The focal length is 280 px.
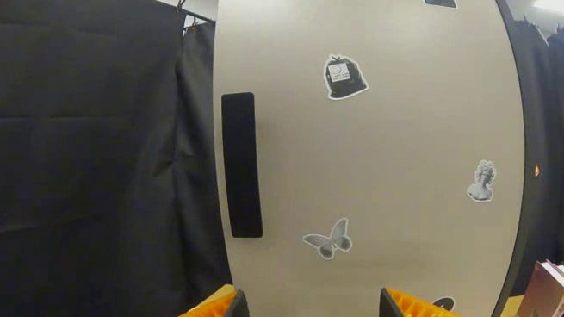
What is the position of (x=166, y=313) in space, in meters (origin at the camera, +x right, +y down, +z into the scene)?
(-0.486, 0.685, 0.899)

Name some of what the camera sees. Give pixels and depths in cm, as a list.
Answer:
- pale cabinet [362, 146]: 20.0 cm

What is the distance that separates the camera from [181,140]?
1.095 meters

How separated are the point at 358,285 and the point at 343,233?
0.057 meters

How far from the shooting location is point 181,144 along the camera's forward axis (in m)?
1.092

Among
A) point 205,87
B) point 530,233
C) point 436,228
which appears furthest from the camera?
point 205,87

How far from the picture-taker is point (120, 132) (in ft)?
2.987

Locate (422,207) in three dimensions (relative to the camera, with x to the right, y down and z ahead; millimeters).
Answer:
(108, 43, 196)

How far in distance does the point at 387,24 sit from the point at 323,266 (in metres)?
0.230

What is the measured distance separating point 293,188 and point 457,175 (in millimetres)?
131

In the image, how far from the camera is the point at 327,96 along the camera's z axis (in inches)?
7.98

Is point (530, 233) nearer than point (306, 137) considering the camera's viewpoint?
No

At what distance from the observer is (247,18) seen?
21.1 centimetres

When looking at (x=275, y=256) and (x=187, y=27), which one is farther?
(x=187, y=27)

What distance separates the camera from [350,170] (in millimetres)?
202

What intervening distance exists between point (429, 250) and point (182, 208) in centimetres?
101.0

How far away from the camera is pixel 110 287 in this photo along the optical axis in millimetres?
753

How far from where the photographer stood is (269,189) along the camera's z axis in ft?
0.685
